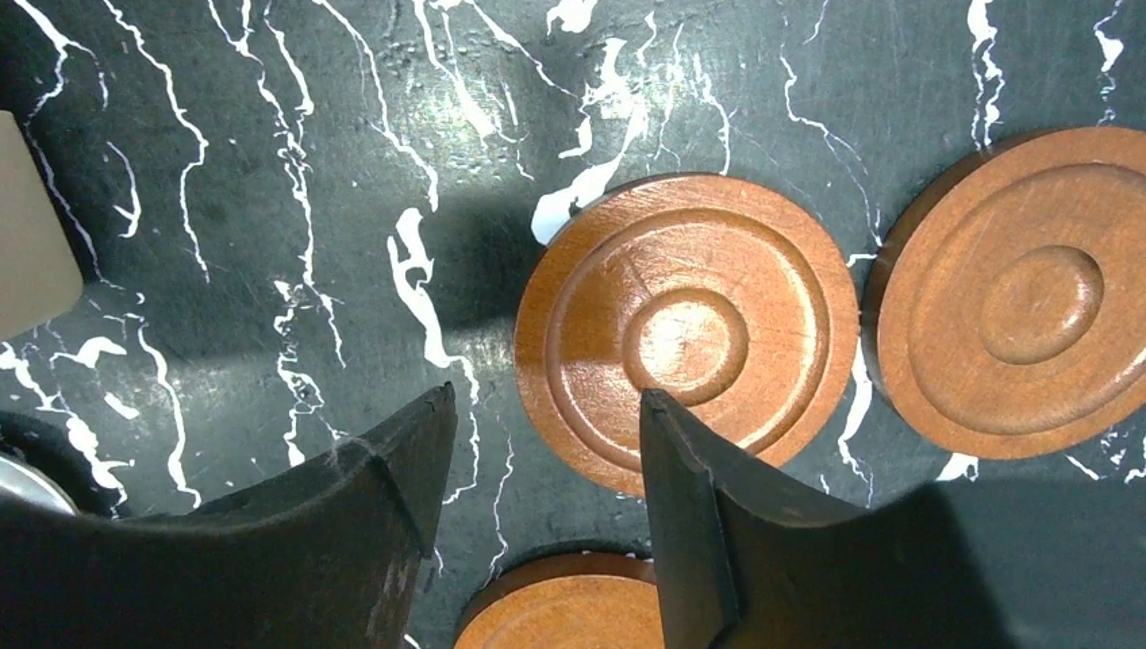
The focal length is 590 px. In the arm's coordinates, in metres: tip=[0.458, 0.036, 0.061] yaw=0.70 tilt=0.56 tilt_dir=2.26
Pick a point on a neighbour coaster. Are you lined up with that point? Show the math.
Neighbour coaster: pixel (1034, 304)
Going straight down, the gripper lands at: (546, 352)
Gap right in the picture ~ 0.161 m
Gap up in the picture ~ 0.011 m
Picture right, in the arm's axes = (cos(yaw), sin(yaw)) = (cos(0.70), sin(0.70)) = (0.765, 0.644)
Picture up, in the arm's axes = (-sin(yaw), cos(yaw)) = (-0.644, 0.765)
Move = gap right * picture right + gap up * picture up = 0.161 * (0.765, 0.644) + 0.011 * (-0.644, 0.765) = (0.116, 0.112) m
New position = tip + move = (0.458, 0.036) + (0.116, 0.112) = (0.574, 0.148) m
Length of the move = sqrt(0.116**2 + 0.112**2) = 0.161 m
Lined up (within 0.02 m)? 0.161 >= 0.02, so no
